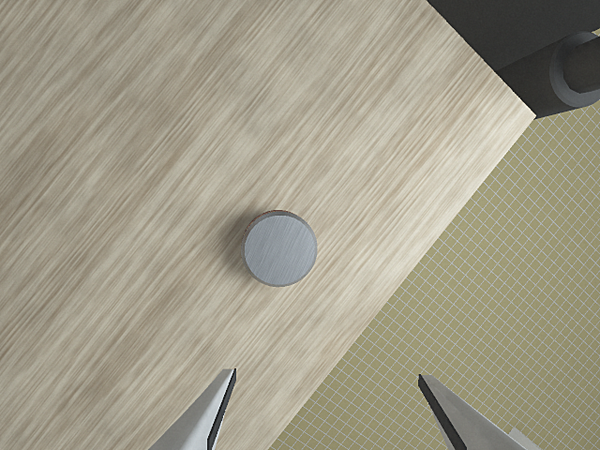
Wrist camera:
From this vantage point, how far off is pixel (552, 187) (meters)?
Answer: 1.482m
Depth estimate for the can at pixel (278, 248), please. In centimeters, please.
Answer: 36.0cm
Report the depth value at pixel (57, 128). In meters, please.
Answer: 0.350m
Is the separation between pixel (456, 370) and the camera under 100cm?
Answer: Nope
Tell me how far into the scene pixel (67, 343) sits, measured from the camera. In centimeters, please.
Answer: 37.4cm
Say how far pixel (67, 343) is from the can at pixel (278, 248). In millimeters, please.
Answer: 264mm
